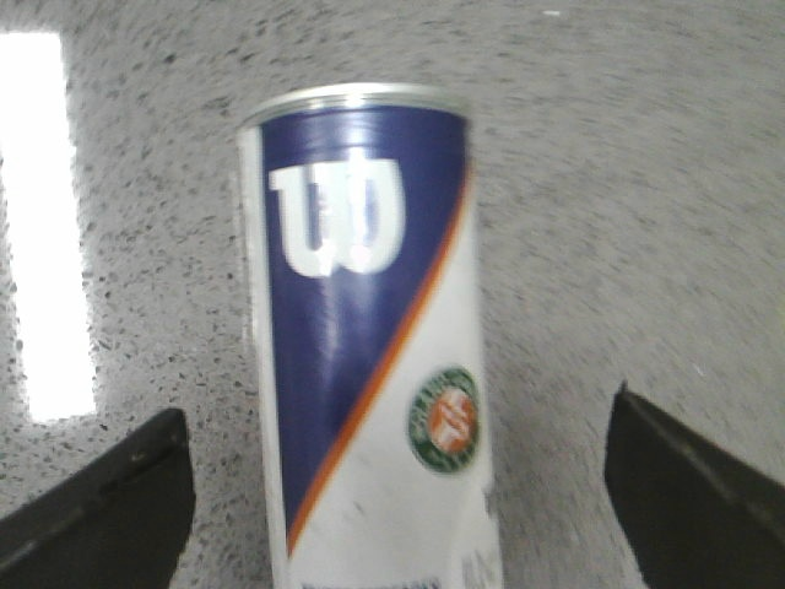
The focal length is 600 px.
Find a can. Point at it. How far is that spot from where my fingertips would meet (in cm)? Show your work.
Where the fingertips would meet: pixel (404, 446), depth ~ 11.7 cm
Can: pixel (358, 196), depth ~ 15.7 cm
Ahead = object depth - fingertip depth = 15.7 - 11.7 = 4.0 cm
Right of the fingertips ~ -1.1 cm
Down from the fingertips ~ -5.4 cm
Distance = sqrt(ahead**2 + right**2 + down**2) = sqrt(4.0**2 + (-1.1)**2 + (-5.4)**2) = 6.8 cm
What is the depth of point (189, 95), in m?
0.21
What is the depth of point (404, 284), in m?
0.16
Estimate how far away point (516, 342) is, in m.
0.25
